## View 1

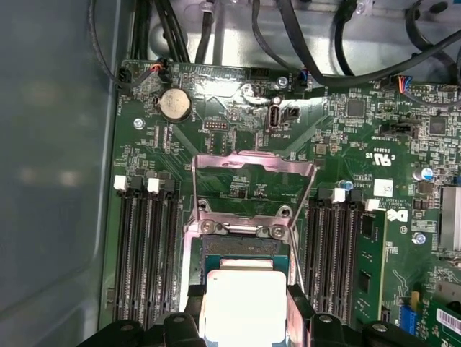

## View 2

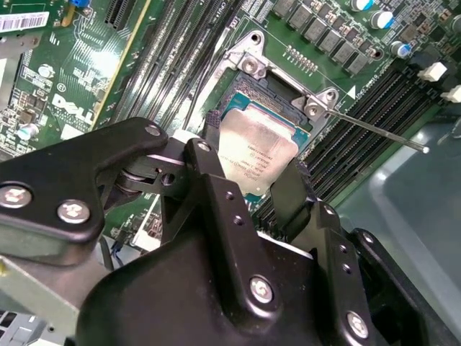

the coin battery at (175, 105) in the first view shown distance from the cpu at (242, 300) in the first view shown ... 12.5 centimeters.
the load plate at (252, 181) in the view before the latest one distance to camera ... 19.2 centimeters.
